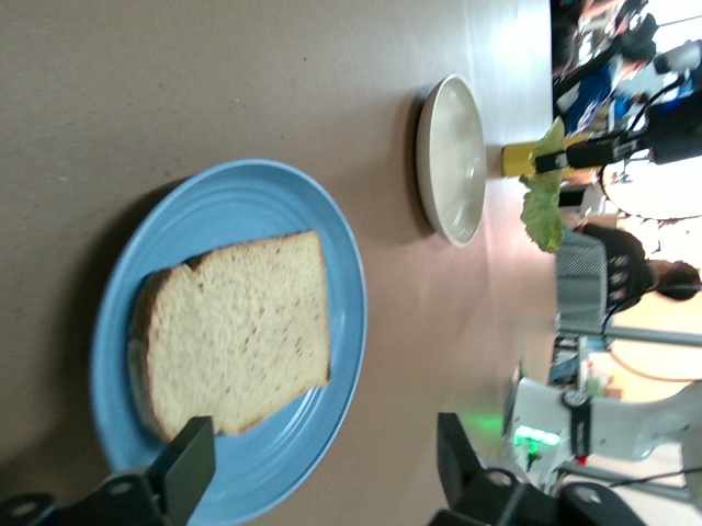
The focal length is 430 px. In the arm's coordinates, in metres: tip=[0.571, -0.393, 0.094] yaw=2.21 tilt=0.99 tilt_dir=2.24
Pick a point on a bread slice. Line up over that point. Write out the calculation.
Bread slice: pixel (230, 342)
Going straight down, the gripper lands at: (198, 390)
Error right in the picture ≈ 0.022 m
Error up in the picture ≈ 0.019 m
Picture right, in the arm's axes = (cos(yaw), sin(yaw)) = (cos(2.21), sin(2.21)) = (-0.597, 0.803)
Picture up, in the arm's axes = (-sin(yaw), cos(yaw)) = (-0.803, -0.597)
Move = error right × picture right + error up × picture up = 0.022 × (-0.597, 0.803) + 0.019 × (-0.803, -0.597) = (-0.028, 0.006) m
Target = tip + move = (0.571, -0.393) + (-0.028, 0.006) = (0.543, -0.387) m
Distance to move = √((-0.028)² + 0.006²) = 0.029 m
Lined up to begin with (within 0.02 m)? 0.029 ≥ 0.02, so no
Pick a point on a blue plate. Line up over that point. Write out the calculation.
Blue plate: pixel (237, 202)
Going straight down, the gripper lands at: (198, 390)
Error right in the picture ≈ 0.041 m
Error up in the picture ≈ 0.095 m
Picture right, in the arm's axes = (cos(yaw), sin(yaw)) = (cos(2.21), sin(2.21)) = (-0.597, 0.803)
Picture up, in the arm's axes = (-sin(yaw), cos(yaw)) = (-0.803, -0.597)
Move = error right × picture right + error up × picture up = 0.041 × (-0.597, 0.803) + 0.095 × (-0.803, -0.597) = (-0.101, -0.024) m
Target = tip + move = (0.571, -0.393) + (-0.101, -0.024) = (0.470, -0.417) m
Distance to move = √((-0.101)² + (-0.024)²) = 0.104 m
Lined up to begin with (within 0.02 m)? 0.104 ≥ 0.02, so no
